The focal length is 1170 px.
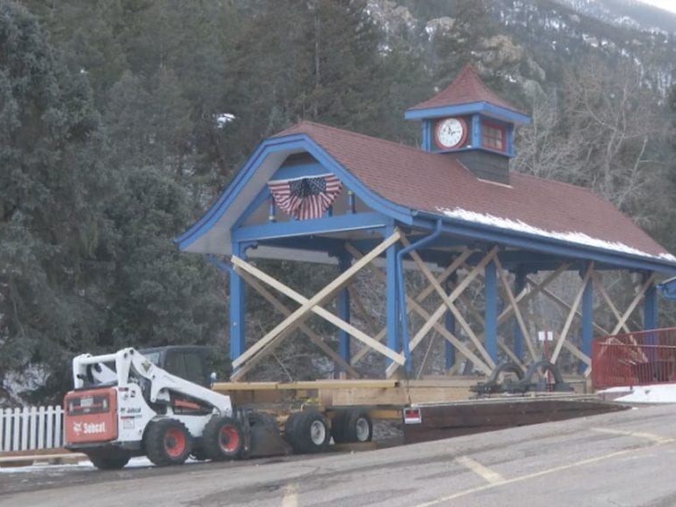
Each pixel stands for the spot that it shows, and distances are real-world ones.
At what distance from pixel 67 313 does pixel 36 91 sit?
505 cm

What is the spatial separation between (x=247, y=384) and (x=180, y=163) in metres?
22.5

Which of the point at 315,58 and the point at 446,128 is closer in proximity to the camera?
the point at 446,128

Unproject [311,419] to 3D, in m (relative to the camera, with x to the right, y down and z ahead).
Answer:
(-0.50, 3.08, 21.79)

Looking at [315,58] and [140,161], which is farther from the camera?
[315,58]

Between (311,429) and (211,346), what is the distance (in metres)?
9.60

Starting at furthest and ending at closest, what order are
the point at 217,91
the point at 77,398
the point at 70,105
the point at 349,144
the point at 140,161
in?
the point at 217,91 → the point at 140,161 → the point at 70,105 → the point at 349,144 → the point at 77,398

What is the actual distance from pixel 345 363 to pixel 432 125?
5.91 meters

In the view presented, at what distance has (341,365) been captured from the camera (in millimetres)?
26518

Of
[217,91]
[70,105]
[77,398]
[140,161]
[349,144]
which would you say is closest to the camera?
[77,398]

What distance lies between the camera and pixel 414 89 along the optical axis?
2139 inches

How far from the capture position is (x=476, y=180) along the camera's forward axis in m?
26.1

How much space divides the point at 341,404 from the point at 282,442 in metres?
1.30

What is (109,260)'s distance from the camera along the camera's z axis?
29740mm

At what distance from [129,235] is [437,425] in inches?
483

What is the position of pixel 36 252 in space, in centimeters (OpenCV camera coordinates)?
(-669, -3, 2619)

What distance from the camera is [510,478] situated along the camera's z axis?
13.0m

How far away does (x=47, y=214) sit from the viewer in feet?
88.6

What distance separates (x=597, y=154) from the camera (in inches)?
2228

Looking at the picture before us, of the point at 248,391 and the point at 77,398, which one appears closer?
the point at 77,398

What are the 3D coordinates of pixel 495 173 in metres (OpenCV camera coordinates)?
(3.63, -1.84, 27.08)

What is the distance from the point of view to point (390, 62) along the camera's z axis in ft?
178

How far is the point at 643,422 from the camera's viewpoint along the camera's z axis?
57.4 feet
